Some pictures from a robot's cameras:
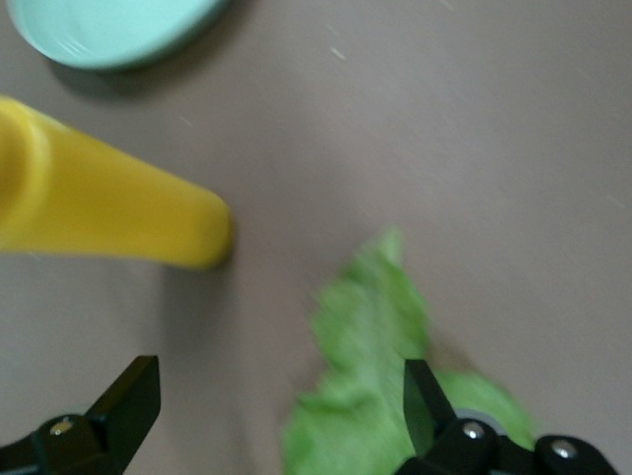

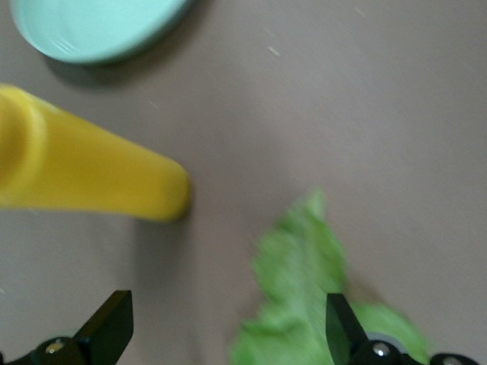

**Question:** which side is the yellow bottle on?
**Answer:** left

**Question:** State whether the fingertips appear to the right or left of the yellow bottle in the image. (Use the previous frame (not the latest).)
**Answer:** right

